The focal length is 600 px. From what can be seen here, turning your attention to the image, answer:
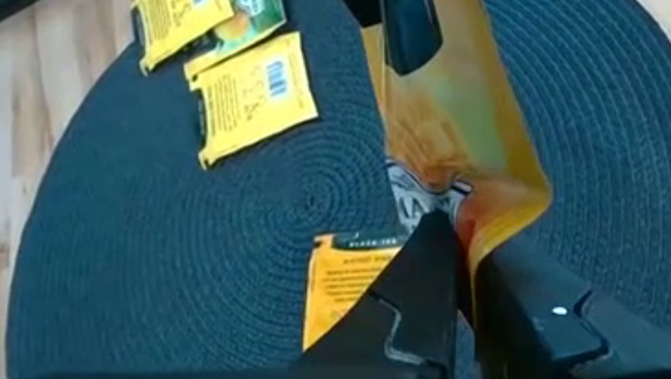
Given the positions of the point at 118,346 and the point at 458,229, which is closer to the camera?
the point at 458,229

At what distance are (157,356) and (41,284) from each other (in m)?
0.10

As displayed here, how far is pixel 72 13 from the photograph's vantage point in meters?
0.46

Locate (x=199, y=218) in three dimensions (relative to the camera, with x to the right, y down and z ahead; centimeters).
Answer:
(-7.2, 1.5, 33.9)

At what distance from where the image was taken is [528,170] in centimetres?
8.6

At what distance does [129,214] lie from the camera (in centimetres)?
36.2

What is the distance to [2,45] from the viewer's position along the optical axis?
480mm

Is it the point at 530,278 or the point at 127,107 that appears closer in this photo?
the point at 530,278

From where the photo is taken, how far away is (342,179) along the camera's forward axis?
12.12 inches

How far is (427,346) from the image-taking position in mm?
62

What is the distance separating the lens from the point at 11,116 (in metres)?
0.44

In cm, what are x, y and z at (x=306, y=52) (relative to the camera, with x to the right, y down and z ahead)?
(-1.6, -7.9, 34.6)

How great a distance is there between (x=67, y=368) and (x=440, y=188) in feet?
1.01

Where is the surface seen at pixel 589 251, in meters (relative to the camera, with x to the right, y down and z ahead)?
(0.107, 0.026, 0.243)

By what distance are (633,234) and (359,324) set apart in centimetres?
20.9

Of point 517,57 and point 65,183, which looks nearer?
point 517,57

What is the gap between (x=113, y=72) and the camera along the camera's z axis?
411mm

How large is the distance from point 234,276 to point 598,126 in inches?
7.61

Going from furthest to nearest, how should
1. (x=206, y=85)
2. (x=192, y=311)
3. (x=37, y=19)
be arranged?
(x=37, y=19), (x=206, y=85), (x=192, y=311)

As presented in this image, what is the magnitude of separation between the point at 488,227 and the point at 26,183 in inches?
15.36

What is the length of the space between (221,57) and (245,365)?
180mm

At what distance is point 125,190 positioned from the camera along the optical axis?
0.37 metres

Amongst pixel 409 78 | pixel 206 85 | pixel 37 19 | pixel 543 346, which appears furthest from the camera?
pixel 37 19
